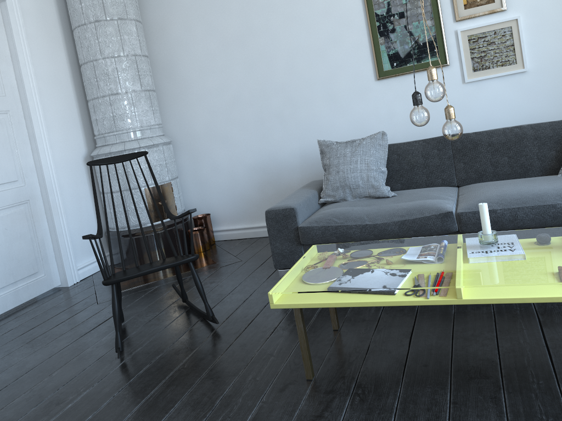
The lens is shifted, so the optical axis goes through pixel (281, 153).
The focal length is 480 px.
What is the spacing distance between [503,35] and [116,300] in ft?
10.4

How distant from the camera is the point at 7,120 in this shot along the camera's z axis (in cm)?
377

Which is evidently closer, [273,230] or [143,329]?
[143,329]

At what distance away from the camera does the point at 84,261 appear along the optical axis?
4.20 m

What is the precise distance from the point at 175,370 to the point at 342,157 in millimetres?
1826

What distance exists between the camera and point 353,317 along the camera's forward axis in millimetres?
2442

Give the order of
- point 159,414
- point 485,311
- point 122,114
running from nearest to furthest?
point 159,414 < point 485,311 < point 122,114

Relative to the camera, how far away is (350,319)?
242 centimetres

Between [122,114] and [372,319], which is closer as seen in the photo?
[372,319]

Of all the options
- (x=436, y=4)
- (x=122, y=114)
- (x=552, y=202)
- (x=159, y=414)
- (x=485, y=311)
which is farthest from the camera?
(x=122, y=114)

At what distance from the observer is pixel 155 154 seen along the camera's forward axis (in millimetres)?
4234

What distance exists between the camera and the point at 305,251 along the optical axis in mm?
3098

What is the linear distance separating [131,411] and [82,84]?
10.7 feet

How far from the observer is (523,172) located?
3.22 meters

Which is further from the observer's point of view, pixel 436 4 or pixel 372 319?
pixel 436 4

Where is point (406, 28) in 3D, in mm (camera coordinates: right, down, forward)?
(985, -981, 3796)

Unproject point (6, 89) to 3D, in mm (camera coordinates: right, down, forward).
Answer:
(-2150, -502, 3791)

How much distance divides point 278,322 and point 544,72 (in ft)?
8.55

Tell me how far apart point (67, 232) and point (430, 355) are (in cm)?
317

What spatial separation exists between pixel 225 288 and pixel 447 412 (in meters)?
1.88

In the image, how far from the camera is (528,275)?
9789mm

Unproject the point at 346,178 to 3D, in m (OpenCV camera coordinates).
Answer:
(0.46, 0.18, 3.38)

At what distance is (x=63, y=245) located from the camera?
398 centimetres
